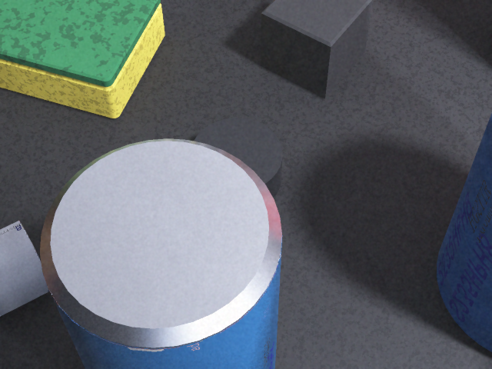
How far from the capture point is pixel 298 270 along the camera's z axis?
360 millimetres

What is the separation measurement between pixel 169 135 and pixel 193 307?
18.5 cm

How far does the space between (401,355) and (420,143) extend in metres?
0.113

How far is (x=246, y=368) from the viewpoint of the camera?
26.7cm

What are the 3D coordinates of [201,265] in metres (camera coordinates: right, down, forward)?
(-0.013, 0.024, 0.237)

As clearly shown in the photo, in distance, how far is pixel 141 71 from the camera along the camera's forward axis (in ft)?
1.381

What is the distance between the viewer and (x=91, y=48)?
395mm

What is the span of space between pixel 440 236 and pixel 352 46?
0.108 metres

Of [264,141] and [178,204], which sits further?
[264,141]

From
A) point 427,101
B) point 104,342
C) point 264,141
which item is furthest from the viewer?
point 427,101

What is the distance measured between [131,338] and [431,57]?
0.267m

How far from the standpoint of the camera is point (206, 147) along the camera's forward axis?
262 mm

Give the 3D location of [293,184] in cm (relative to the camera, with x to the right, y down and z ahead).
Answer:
(2.3, 0.0, 38.6)

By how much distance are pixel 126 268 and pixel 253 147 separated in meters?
0.150

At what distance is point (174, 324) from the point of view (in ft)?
0.743

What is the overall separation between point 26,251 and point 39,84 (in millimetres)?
109

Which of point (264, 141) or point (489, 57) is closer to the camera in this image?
point (264, 141)

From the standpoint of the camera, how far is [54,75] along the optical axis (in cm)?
39.5

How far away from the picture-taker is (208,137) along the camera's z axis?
0.378 meters

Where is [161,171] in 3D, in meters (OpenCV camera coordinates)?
(-0.027, -0.004, 0.256)

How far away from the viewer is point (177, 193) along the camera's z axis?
25.1 centimetres

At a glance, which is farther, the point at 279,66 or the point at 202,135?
the point at 279,66

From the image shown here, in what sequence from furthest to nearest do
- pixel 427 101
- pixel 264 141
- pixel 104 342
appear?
pixel 427 101 > pixel 264 141 > pixel 104 342
